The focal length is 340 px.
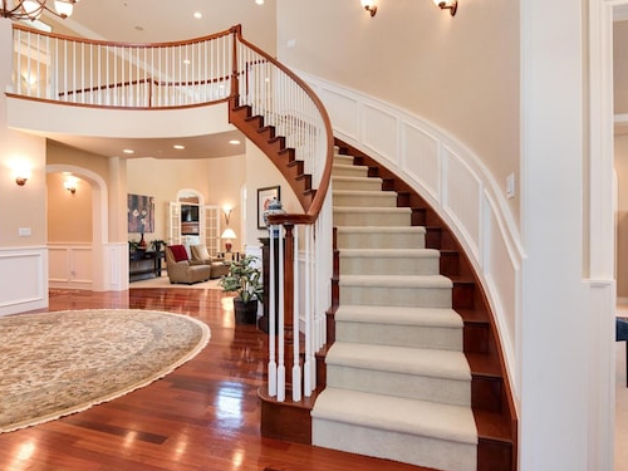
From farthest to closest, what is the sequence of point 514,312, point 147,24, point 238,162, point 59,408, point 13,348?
point 238,162 > point 147,24 > point 13,348 > point 59,408 > point 514,312

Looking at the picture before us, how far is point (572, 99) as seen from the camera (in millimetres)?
1388

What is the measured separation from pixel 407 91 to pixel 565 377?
127 inches

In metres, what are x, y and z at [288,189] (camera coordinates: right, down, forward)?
(-0.35, -0.62, 4.47)

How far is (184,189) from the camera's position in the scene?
10709 millimetres

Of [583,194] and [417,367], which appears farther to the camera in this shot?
[417,367]

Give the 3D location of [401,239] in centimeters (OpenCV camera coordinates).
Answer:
(78, 3, 301)

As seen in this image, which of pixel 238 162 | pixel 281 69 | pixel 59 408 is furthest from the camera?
pixel 238 162

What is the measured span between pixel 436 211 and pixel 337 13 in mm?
3442

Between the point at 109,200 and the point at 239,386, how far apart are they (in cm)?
580

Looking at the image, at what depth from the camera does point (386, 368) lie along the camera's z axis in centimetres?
191

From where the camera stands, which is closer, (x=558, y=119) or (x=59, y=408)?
(x=558, y=119)

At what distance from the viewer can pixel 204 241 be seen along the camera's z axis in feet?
37.3

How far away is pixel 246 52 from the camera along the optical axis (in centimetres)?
458

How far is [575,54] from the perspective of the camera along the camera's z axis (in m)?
1.38

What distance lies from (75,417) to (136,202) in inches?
307

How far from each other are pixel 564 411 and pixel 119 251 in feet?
24.0

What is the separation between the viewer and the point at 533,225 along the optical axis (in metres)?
1.43

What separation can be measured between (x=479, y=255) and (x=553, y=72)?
1.24 meters

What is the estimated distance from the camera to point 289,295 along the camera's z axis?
1.94 meters

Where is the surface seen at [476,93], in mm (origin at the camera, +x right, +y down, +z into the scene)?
(1123, -984, 2320)

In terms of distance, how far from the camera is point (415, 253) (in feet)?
8.72

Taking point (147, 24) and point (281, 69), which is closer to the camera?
point (281, 69)
